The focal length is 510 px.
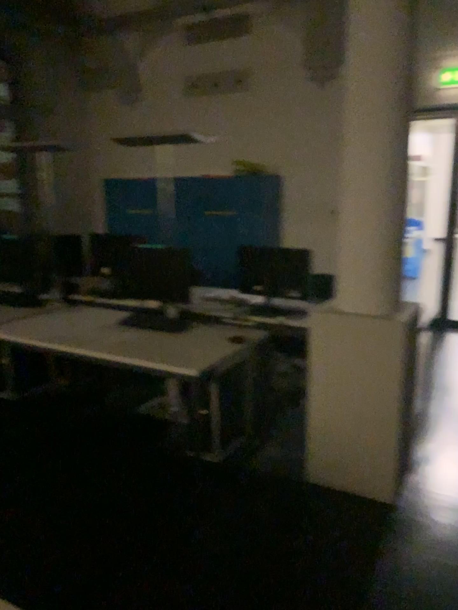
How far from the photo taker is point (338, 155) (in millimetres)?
2486

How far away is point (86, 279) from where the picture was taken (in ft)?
14.5

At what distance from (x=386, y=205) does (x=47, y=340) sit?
2009 mm

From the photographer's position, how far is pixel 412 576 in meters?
2.10

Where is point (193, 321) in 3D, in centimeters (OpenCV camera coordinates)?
(-23, 15, 338)

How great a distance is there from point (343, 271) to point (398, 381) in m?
0.60

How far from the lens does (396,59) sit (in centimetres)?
235

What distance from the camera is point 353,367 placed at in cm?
257

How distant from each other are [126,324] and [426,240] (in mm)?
1846

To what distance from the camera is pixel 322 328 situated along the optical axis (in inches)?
101

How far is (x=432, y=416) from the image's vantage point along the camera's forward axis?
2.43 m

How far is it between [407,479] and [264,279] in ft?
5.01

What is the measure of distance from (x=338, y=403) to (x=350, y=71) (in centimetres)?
162

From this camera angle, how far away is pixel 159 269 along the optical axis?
10.6 ft

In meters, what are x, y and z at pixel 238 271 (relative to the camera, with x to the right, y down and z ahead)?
(0.07, -0.19, 3.62)

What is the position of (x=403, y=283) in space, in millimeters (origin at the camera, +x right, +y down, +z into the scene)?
(868, -73, 2545)

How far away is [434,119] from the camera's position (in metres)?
2.30

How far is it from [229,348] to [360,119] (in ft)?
4.41
